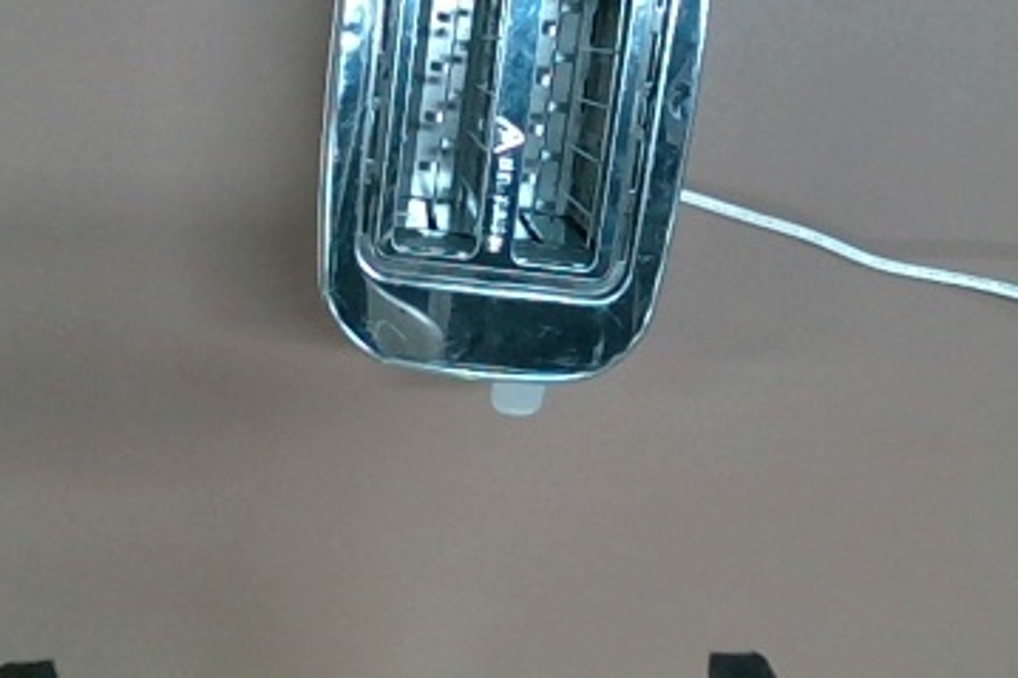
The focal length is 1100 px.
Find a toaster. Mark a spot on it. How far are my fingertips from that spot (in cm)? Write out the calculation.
Where the fingertips would meet: at (385, 677), depth ~ 16.4 cm
Toaster: at (517, 117), depth ~ 46.1 cm
Ahead = object depth - fingertip depth = 46.1 - 16.4 = 29.7 cm
Right of the fingertips ~ 3.6 cm
Down from the fingertips ~ -12.7 cm
Distance = sqrt(ahead**2 + right**2 + down**2) = sqrt(29.7**2 + 3.6**2 + (-12.7)**2) = 32.5 cm
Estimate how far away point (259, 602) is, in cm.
70.0
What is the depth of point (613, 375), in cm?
67.8
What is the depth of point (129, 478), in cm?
67.9
